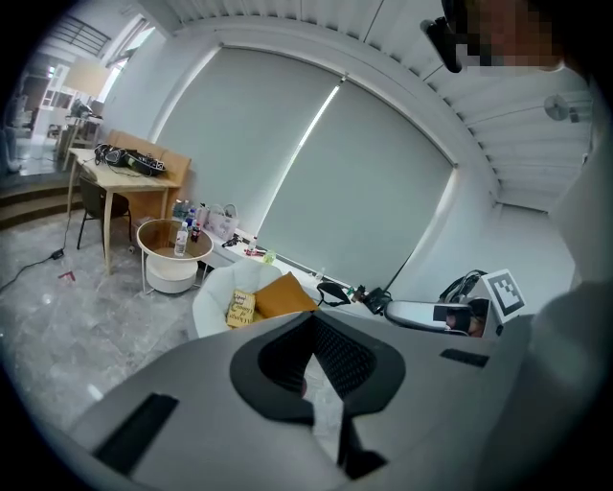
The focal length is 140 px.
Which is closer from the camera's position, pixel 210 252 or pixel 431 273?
pixel 210 252

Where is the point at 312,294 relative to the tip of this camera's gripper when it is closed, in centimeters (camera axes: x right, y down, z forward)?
(4.2, 49.8, 138.0)

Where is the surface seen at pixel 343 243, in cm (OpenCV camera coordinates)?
(39.3, 0.0, 158.5)

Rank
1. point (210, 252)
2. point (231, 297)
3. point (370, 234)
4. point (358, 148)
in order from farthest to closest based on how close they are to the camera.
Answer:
point (370, 234)
point (358, 148)
point (210, 252)
point (231, 297)

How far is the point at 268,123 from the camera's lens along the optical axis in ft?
3.955

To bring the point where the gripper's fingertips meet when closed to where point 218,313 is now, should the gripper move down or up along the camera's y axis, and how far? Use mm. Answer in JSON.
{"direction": "down", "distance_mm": 363}

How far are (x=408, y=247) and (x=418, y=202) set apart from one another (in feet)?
1.934

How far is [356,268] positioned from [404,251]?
2.285 feet

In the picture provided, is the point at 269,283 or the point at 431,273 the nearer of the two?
the point at 269,283

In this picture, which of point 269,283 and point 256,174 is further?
point 256,174

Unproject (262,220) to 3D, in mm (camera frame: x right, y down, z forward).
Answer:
(-465, -238, 1445)

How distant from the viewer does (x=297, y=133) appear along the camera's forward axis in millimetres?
1263

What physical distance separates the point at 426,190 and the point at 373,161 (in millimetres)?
846

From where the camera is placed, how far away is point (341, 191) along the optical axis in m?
1.423

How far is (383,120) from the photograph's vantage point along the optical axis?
4.008 feet

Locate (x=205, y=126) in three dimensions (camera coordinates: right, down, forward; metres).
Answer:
(-1.123, -1.283, 1.125)

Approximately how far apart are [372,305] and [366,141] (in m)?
1.901

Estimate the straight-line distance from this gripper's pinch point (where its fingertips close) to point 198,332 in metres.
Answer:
0.821

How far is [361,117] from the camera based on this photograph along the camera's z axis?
1.208 m

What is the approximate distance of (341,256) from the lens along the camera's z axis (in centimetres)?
163.3

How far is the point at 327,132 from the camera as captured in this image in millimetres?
1245

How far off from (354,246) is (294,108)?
1.642 meters

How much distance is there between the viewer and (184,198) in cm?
134.1

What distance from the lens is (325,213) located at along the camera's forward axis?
1474 mm

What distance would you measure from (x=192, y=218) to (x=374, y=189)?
5.789 feet

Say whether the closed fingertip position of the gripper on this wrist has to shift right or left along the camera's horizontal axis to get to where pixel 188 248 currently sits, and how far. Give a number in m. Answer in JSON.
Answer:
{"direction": "left", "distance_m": 0.898}

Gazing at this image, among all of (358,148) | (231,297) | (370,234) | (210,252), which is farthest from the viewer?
(370,234)
